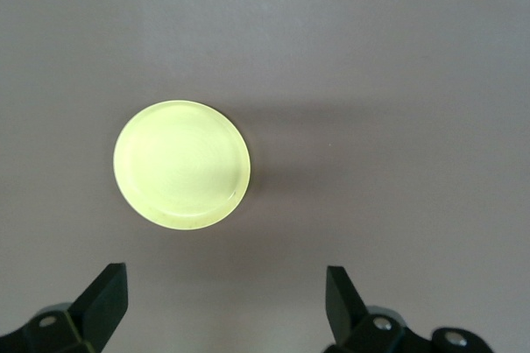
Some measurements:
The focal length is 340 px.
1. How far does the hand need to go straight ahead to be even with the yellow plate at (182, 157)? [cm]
31.3
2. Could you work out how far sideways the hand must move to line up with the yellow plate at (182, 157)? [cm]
8.3 to the left
